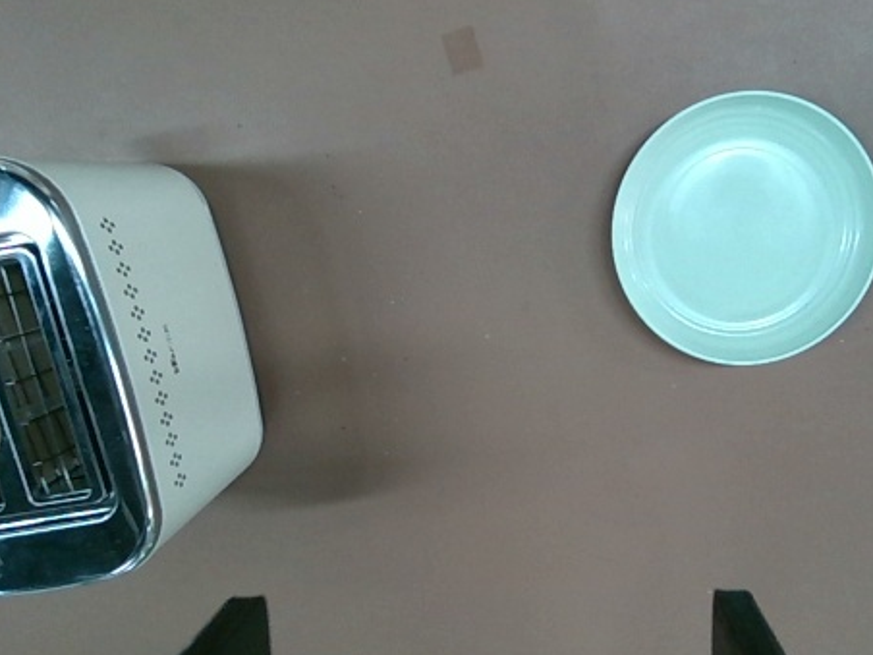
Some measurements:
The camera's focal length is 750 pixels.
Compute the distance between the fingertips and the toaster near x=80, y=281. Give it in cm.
35.0 cm
